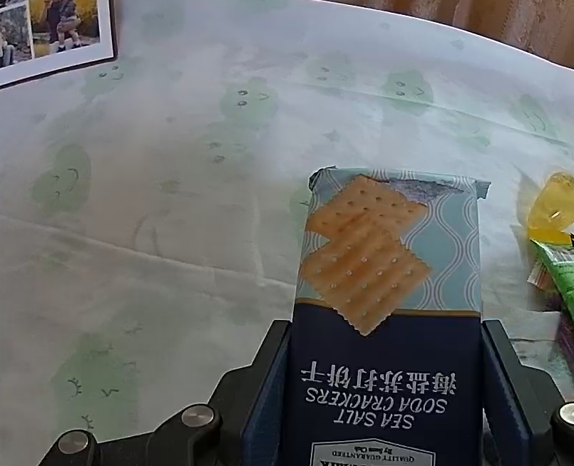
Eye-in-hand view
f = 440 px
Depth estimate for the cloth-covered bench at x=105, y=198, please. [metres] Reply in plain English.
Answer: The picture puts the cloth-covered bench at x=105, y=198 at a depth of 0.265m.
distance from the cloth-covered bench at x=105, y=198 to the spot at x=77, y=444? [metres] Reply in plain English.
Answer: The Euclidean distance from the cloth-covered bench at x=105, y=198 to the spot at x=77, y=444 measures 0.212m.
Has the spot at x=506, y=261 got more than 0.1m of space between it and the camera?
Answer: yes
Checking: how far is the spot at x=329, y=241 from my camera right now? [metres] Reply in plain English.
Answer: The depth of the spot at x=329, y=241 is 0.129m.
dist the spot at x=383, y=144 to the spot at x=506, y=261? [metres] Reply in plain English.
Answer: Between the spot at x=383, y=144 and the spot at x=506, y=261, the distance is 0.122m.
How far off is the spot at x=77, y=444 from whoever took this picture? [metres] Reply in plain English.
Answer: The distance between the lens and the spot at x=77, y=444 is 0.076m.
